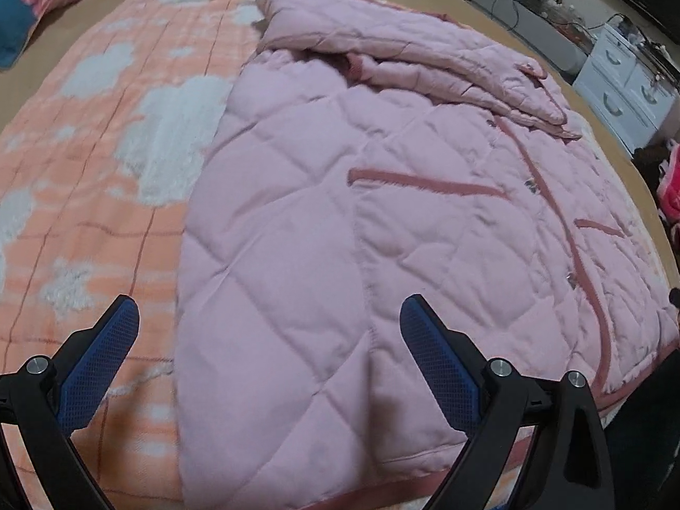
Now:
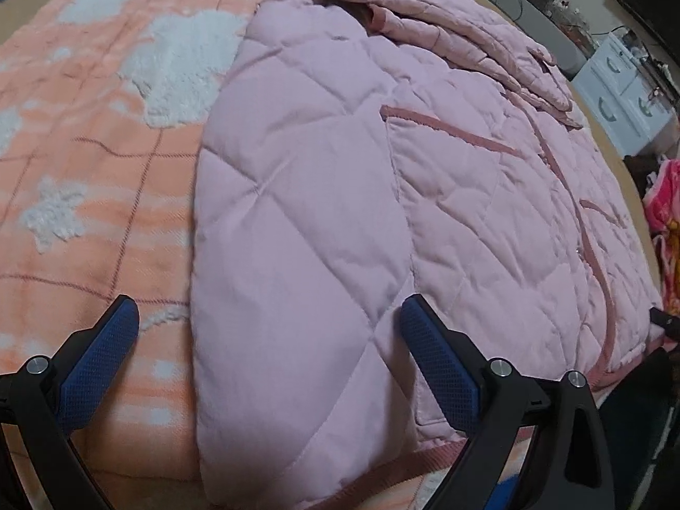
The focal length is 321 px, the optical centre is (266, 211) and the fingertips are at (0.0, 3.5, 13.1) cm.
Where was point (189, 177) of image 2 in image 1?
[176, 254]
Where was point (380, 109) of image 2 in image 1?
[347, 173]
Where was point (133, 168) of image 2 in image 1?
[131, 247]
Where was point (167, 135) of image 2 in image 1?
[158, 214]
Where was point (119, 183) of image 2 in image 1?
[119, 261]
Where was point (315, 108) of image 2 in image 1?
[281, 185]
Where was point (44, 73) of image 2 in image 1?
[51, 154]
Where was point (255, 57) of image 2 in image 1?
[231, 134]
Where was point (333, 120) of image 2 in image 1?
[297, 195]
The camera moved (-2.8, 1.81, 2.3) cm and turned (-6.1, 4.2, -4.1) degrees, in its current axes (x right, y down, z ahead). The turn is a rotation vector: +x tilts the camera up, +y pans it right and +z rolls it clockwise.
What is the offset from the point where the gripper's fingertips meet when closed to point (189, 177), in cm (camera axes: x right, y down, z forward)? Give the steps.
In image 1: (176, 254)
Lens distortion: small
Corrected for the turn = (176, 254) rotated by (6.1, -4.2, 4.1) degrees = (149, 213)
Parallax in x = 149 - 189 = -40 px
Pixels from centre = 149 - 266 = -117 px
Depth = (focal length · move right - pixels from centre · move ahead) / parallax = (321 · (-2.8) - (-117) · 2.3) / (-40) = (-898.8 - (-269.1)) / (-40) = -629.7 / (-40) = 15.7 cm
Right of the camera = (x - centre x) · depth / focal length = (189 - 266) · 15.7 / 321 = -3.8 cm
Down from the camera = (y - centre y) · depth / focal length = (177 - 211) · 15.7 / 321 = -1.7 cm
Offset = (right, down, depth) - fingertips = (-3.8, -1.7, 15.7) - (0.0, 3.5, 13.1) = (-3.8, -5.2, 2.6) cm
If I closed now, would that point be between the fingertips? no
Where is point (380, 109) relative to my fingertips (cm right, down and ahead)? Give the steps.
In image 1: (347, 173)
Lens distortion: too large to triangulate
Depth by eye ≈ 16.8 cm
Right of the camera ≈ 6.5 cm
Down from the camera ≈ -5.8 cm
Offset = (right, down, depth) - fingertips = (6.5, -5.8, 16.8) - (0.0, 3.5, 13.1) = (6.5, -9.3, 3.7) cm
If I closed now, would that point be between the fingertips? no
